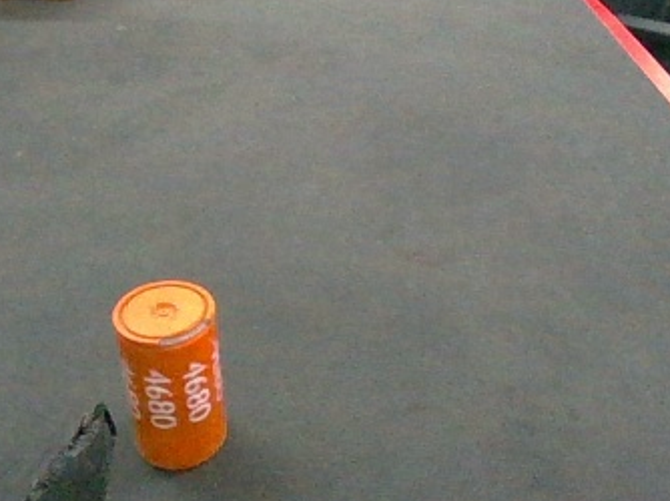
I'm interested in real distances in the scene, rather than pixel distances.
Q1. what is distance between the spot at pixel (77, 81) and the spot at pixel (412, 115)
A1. ~36.6 cm

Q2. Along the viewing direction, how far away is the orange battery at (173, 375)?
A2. ~35.4 cm

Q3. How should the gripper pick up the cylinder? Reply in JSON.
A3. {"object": "orange cylinder", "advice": "Grip it gently around its sides and lift straight up, without crushing or denting it."}

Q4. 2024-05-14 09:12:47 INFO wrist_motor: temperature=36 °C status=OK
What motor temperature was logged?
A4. The logged wrist motor temperature was 36 °C.

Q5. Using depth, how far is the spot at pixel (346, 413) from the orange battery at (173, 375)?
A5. ~10.8 cm

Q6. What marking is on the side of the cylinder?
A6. The number 4680 is printed in white, repeated around its side.

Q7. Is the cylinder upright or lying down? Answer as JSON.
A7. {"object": "cylinder", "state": "upright"}

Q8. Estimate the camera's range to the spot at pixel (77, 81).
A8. ~87.5 cm

